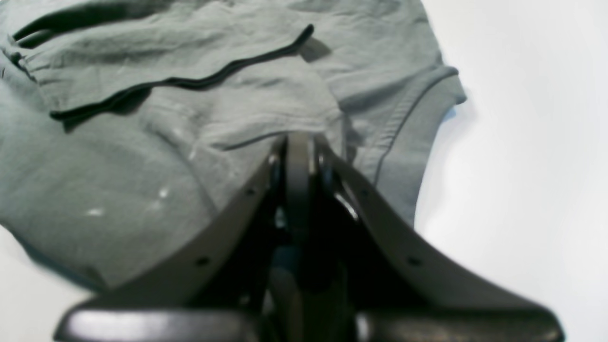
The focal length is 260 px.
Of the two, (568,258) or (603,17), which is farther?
(603,17)

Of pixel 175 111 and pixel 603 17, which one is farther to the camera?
pixel 603 17

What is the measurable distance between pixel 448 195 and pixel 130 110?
0.589 ft

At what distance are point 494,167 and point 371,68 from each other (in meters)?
0.092

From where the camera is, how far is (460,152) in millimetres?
139

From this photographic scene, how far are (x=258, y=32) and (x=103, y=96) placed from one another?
0.110 m

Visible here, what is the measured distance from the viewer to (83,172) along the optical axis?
12.4cm

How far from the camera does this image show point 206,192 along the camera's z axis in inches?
4.51

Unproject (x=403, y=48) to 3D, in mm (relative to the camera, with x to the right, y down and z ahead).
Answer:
(70, -87, 184)

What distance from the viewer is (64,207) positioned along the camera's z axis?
0.112 meters

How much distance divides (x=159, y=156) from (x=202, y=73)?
0.217ft

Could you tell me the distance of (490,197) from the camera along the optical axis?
0.410 ft

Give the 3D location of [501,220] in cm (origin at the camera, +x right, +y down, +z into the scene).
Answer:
(9.1, 2.2, 11.9)

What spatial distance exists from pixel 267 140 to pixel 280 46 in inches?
3.33

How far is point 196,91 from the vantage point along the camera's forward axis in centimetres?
15.9

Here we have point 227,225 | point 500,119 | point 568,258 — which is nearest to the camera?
point 227,225

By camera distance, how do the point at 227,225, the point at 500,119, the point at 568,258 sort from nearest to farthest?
the point at 227,225 → the point at 568,258 → the point at 500,119

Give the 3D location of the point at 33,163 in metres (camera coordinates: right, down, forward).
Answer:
(-0.133, -0.004, 0.125)

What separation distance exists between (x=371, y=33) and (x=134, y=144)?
177 millimetres

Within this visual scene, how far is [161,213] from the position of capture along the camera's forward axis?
0.112m

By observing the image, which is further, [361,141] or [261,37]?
[261,37]

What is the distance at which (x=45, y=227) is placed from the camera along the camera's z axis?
0.107m

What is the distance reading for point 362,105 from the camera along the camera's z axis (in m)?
0.149
